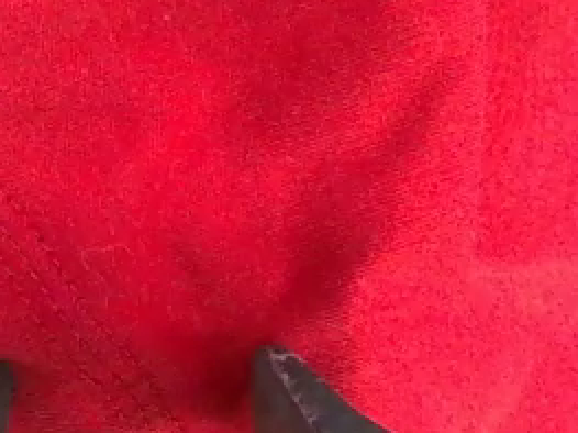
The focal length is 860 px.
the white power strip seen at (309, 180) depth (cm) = not in the image
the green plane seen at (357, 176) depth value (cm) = green plane not visible
depth reading for the t-shirt seen at (190, 56) (cm) = 14.0
